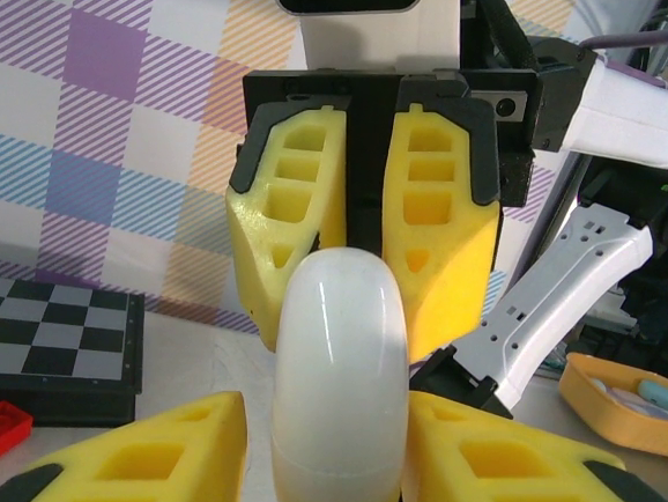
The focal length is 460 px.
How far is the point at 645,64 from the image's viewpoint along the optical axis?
0.685 meters

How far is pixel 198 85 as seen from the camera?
58.4cm

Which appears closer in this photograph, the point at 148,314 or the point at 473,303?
the point at 473,303

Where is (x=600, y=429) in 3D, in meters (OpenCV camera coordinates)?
(0.391, 0.262, 0.678)

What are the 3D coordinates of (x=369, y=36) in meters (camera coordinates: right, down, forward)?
(0.011, -0.066, 0.138)

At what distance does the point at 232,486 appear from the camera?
0.264ft

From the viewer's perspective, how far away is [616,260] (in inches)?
15.46

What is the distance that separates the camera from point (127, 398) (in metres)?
0.414

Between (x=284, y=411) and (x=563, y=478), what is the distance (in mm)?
37

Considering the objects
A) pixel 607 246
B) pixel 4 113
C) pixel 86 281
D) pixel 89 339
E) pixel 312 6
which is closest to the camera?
pixel 312 6

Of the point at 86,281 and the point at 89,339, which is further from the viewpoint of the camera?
the point at 86,281

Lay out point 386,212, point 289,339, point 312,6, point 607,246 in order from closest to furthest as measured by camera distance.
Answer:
point 289,339
point 386,212
point 312,6
point 607,246

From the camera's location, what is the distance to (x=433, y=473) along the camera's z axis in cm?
6.7

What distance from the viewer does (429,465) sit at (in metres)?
0.070

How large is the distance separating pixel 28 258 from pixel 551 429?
0.789m

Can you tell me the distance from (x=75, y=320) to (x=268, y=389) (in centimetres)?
22.6

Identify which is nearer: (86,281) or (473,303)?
(473,303)

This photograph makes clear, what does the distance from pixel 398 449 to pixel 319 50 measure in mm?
124

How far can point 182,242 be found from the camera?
653 millimetres

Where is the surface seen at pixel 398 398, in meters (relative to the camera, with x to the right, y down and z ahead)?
(0.009, 0.021, 0.064)

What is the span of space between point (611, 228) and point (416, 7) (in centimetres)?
35.2

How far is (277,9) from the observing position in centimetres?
56.8

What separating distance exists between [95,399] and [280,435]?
1.313 feet
